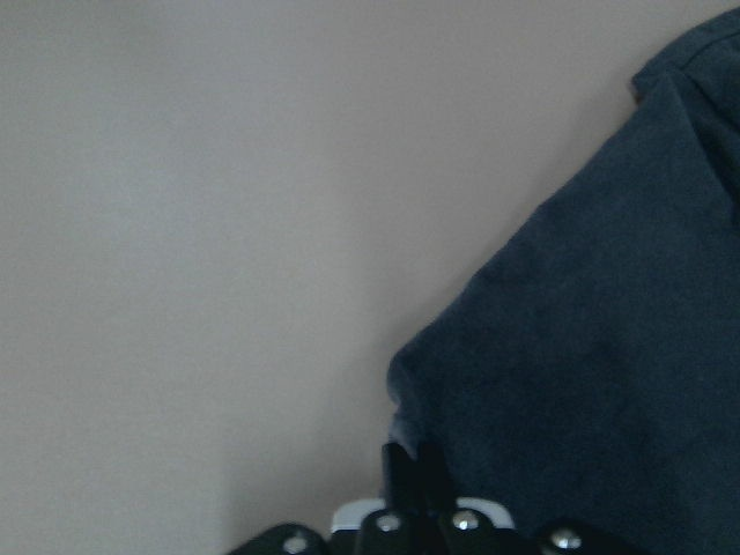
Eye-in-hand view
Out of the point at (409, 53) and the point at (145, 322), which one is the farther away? The point at (409, 53), by depth.
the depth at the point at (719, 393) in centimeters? Roughly 18.3 cm from the viewpoint.
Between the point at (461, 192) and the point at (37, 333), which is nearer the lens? Should be the point at (37, 333).
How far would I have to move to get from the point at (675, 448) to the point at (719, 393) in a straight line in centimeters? Best guess: 2.6 cm.
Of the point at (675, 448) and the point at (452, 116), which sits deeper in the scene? The point at (452, 116) is the more distant one.
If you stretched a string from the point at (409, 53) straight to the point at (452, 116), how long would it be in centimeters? Close to 3.3 cm.
